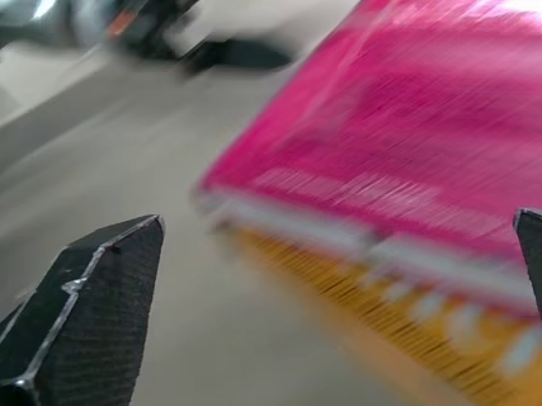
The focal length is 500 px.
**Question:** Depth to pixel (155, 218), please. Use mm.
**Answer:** around 100 millimetres

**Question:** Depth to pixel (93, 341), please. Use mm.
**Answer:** around 71 millimetres

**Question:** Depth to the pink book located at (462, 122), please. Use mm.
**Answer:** around 200 millimetres

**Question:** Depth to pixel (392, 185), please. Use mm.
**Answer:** around 191 millimetres

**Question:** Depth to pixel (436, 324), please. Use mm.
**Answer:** around 185 millimetres

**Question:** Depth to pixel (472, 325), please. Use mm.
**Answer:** around 179 millimetres

